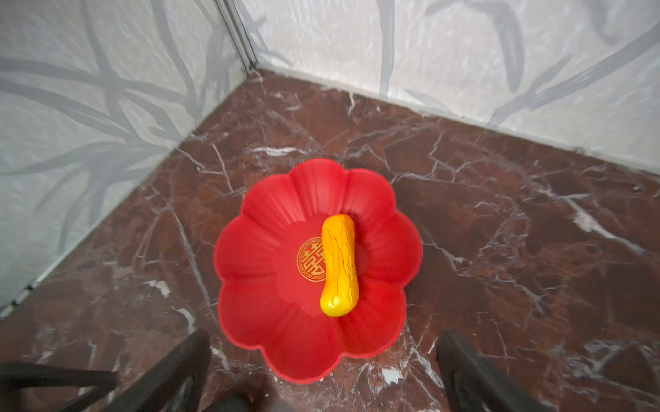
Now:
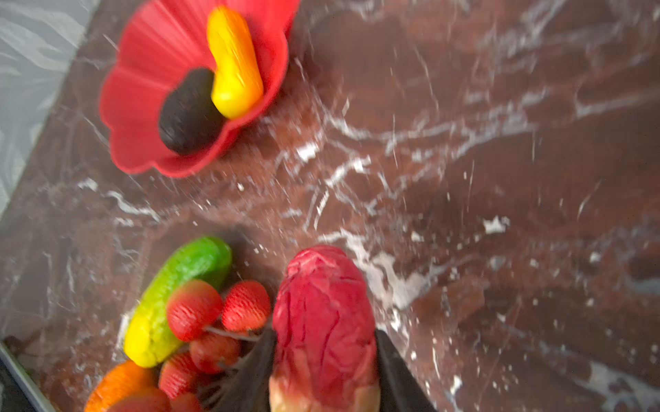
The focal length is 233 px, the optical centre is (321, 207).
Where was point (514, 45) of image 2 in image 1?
[577, 368]
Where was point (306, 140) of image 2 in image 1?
[391, 360]
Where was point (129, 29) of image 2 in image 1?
[255, 186]
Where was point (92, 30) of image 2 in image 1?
[202, 132]
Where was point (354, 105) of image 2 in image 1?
[439, 350]
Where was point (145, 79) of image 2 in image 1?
[255, 230]
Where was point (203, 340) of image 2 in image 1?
out of view
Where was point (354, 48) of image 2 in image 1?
[443, 293]
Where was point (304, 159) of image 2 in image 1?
[387, 380]
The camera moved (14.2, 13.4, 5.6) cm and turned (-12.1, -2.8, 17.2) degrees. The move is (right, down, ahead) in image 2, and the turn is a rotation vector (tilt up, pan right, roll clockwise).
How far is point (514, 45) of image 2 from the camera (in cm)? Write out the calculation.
Same point in image 1: (577, 368)
Lens distortion: small, but non-square pixels can throw off triangulation
Depth ≈ 17.8 cm
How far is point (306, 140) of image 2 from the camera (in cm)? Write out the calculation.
Same point in image 1: (391, 360)
Lens distortion: small, but non-square pixels can throw off triangulation
Depth ≈ 22.4 cm
